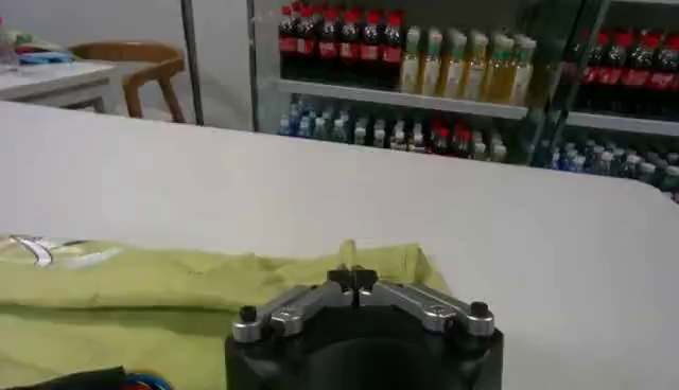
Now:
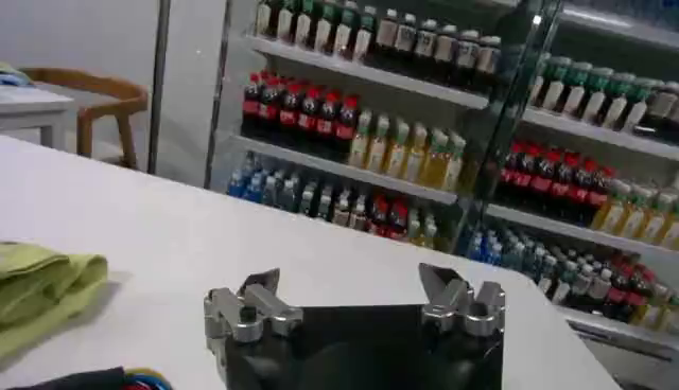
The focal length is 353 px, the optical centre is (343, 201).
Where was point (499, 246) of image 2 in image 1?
[581, 159]
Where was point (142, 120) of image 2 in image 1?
[183, 80]
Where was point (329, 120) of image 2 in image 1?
[373, 44]
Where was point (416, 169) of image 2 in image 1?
[478, 84]
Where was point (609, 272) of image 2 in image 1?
out of view
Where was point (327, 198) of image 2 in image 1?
[381, 132]
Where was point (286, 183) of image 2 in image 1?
[336, 123]
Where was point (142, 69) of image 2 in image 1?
[172, 27]
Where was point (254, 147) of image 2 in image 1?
[297, 90]
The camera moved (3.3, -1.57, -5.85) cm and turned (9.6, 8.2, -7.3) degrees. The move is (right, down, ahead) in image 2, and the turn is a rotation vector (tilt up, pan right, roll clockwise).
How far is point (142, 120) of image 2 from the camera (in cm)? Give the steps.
In image 1: (183, 80)
Lens distortion: small
Corrected for the turn = (183, 80) rotated by (-9.6, -8.2, 7.3) degrees = (141, 114)
Disparity in y = 114 − 120 = -6 px, too small to triangulate
Estimated depth ≈ 197.4 cm
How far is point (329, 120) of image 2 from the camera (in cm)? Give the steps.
In image 1: (373, 44)
Lens distortion: small
Corrected for the turn = (373, 44) rotated by (-9.6, -8.2, 7.3) degrees = (337, 113)
Disparity in x = 337 − 329 = 8 px, too small to triangulate
Estimated depth ≈ 130.0 cm
